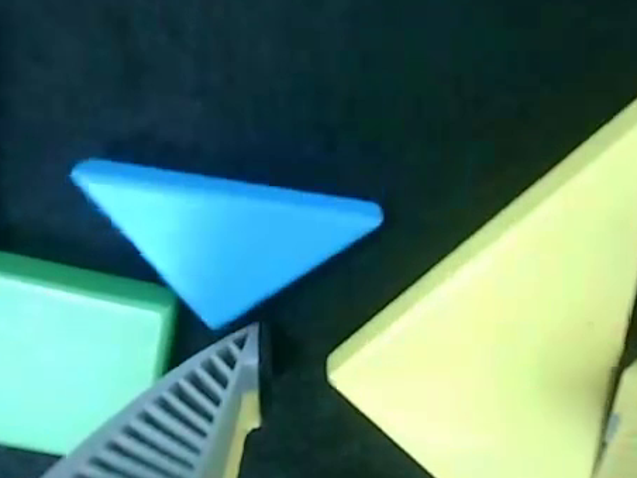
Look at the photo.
**Report the depth value at pixel 317,380.
a) 4.5 inches b) 7.2 inches c) 2.8 inches**
a

**Quick one: depth of the yellow triangle seen at 526,367?
a) 6.3 inches b) 4.1 inches**
b

**Let me know the depth of pixel 291,382.
a) 1.6 inches b) 4.5 inches c) 7.6 inches d) 2.7 inches**
b

**How far is pixel 312,427 away from the green square seen at 54,347?
a) 3.3 inches b) 1.9 inches**
b

**Find the distance between pixel 179,226 and the camera.
a) 3.8 inches b) 2.6 inches c) 5.4 inches**
a

